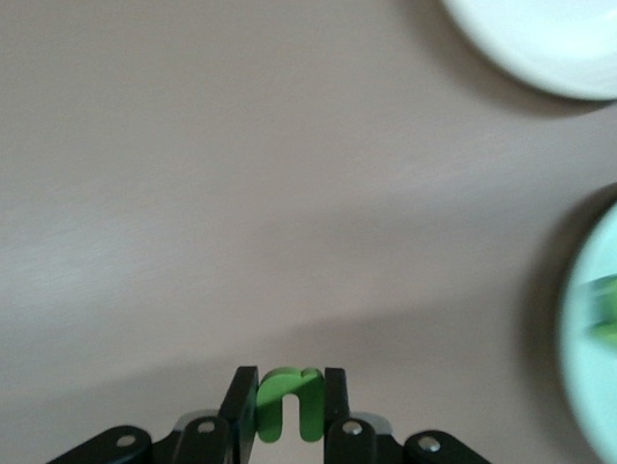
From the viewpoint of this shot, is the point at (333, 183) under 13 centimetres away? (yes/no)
no
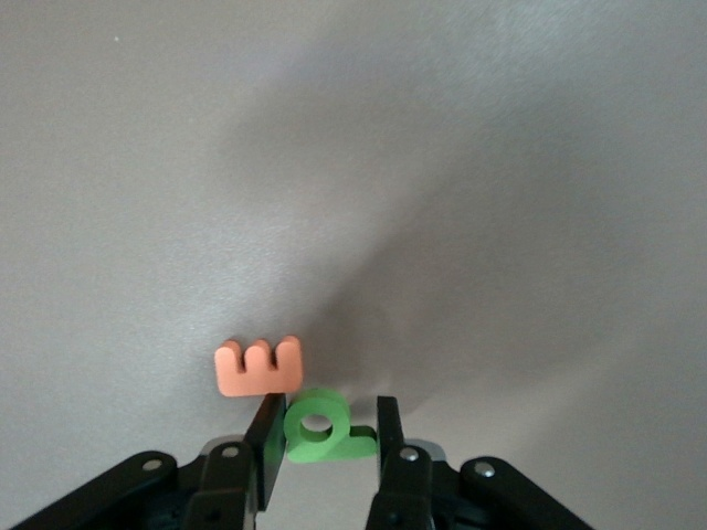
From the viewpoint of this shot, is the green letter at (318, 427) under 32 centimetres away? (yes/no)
yes
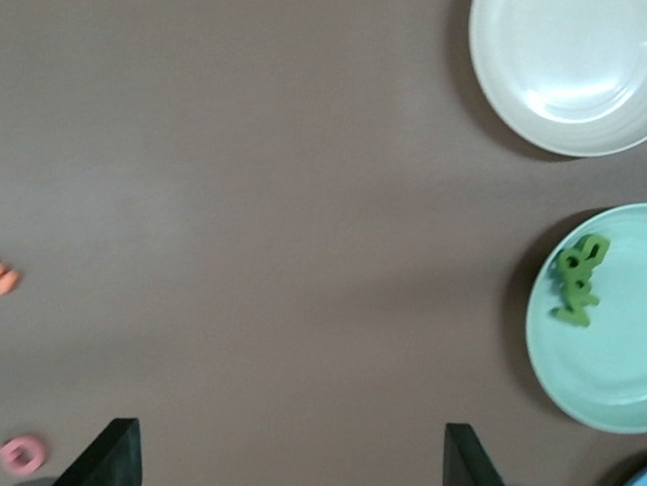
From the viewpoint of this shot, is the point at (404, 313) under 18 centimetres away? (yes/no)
no
